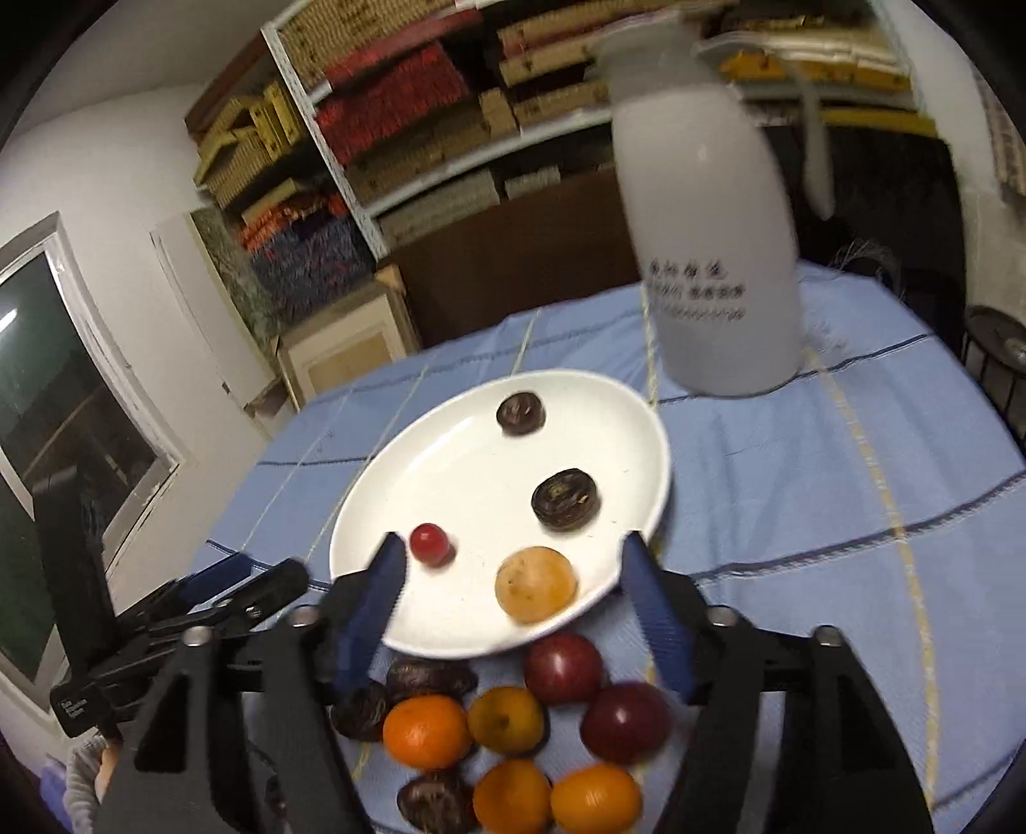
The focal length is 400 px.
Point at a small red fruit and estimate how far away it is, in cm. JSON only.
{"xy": [429, 543], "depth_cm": 25.1}
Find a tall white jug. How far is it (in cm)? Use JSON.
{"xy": [706, 206], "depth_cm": 20.3}
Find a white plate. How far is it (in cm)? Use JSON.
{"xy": [454, 473], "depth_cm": 34.2}
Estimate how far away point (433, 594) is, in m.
0.246
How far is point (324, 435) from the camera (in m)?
0.547
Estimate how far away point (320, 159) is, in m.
1.146
